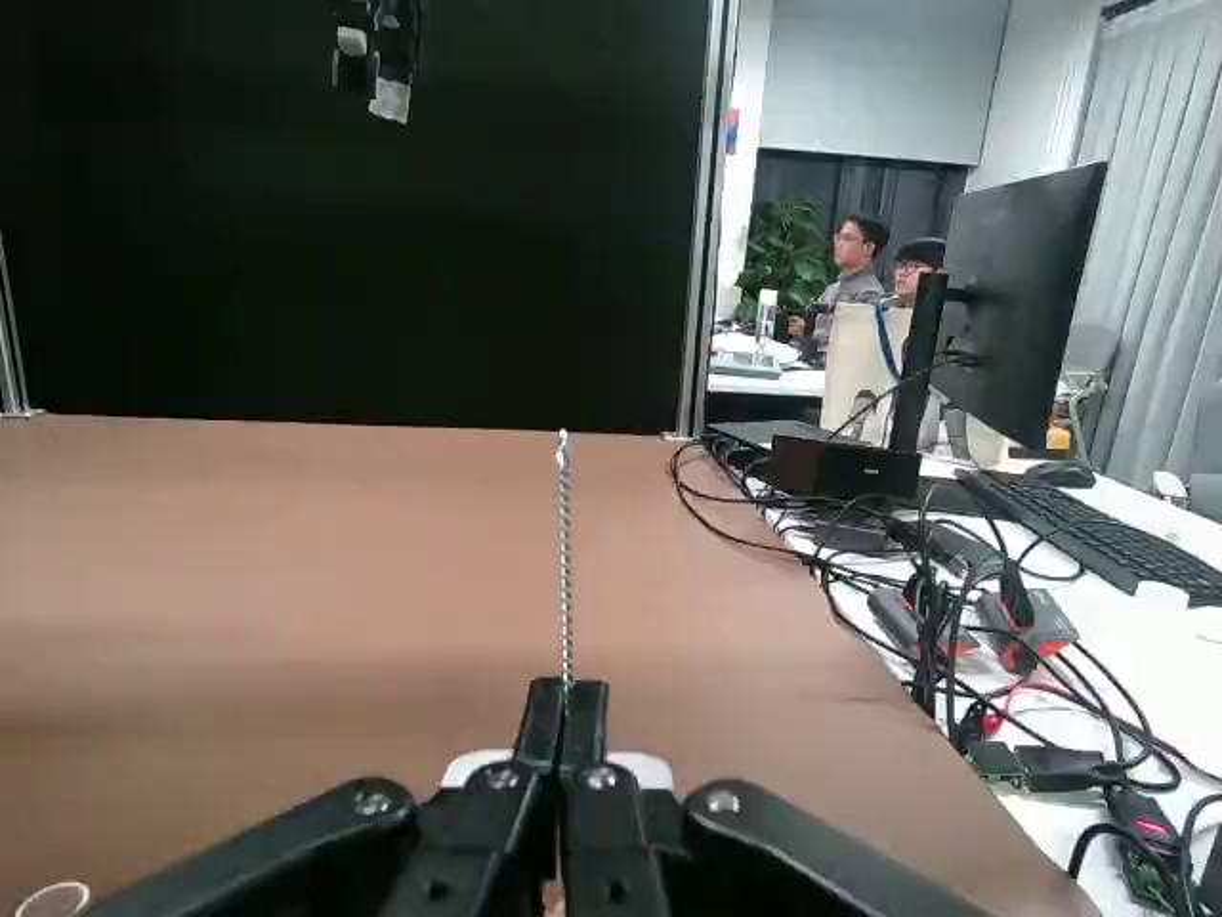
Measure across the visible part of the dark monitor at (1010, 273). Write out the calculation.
Actual size ≈ 30.4 cm
Edge pixels: (978, 417), (1032, 180)
Size in pixels = √((1032 − 978)² + (417 − 180)²) = 243 px
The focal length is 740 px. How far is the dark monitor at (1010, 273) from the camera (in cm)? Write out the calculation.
Distance = focal length × actual size / size in pixels = 740 × 30.4 / 243 = 92.6 cm
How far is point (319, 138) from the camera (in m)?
1.16
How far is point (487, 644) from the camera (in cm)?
60.3
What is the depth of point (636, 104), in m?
1.19
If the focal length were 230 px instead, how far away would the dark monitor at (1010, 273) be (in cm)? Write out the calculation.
Distance = focal length × actual size / size in pixels = 230 × 30.4 / 243 = 28.8 cm
